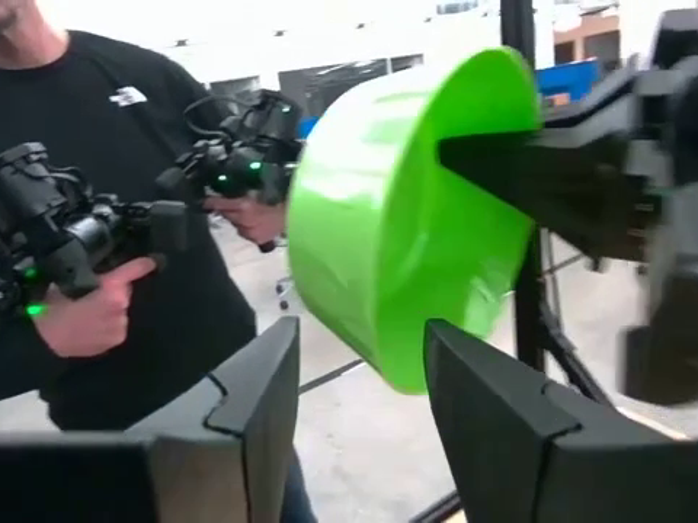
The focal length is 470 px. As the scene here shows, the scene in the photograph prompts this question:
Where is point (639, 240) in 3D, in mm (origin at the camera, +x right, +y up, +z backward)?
(97, 7, -163)

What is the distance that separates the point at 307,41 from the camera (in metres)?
4.81

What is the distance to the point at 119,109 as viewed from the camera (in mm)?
667

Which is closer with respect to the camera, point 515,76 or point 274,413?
point 274,413

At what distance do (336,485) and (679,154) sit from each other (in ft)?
6.59

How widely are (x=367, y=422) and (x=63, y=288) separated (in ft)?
6.65

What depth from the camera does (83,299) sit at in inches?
17.83

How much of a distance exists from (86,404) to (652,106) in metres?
0.75

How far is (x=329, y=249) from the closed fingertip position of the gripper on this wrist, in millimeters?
30

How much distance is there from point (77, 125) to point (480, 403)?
28.21 inches

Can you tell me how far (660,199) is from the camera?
15.3 cm

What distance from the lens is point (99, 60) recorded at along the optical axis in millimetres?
673

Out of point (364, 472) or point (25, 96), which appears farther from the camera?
point (364, 472)

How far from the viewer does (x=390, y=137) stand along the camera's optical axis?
122mm

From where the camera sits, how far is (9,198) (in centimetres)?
40.7

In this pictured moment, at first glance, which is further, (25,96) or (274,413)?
(25,96)

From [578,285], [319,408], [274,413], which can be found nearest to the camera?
[274,413]

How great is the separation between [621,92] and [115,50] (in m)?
0.74

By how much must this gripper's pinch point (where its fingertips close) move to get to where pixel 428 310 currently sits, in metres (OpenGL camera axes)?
(0.028, -0.002, -0.090)

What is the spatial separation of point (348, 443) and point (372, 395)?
1.237ft

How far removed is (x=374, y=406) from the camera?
2.39m

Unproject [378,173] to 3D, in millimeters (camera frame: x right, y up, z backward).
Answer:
(7, 22, -118)

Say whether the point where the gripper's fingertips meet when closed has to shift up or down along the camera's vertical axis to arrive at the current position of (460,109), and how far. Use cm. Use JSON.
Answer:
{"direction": "up", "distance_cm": 7.5}

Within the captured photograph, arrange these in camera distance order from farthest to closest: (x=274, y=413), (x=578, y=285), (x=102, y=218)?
(x=578, y=285) → (x=102, y=218) → (x=274, y=413)

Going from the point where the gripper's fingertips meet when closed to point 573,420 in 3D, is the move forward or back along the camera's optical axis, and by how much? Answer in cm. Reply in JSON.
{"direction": "back", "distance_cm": 4.6}

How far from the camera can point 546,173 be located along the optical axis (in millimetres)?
174

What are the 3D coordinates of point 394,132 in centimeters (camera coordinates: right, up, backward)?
(1.2, 3.3, -12.2)
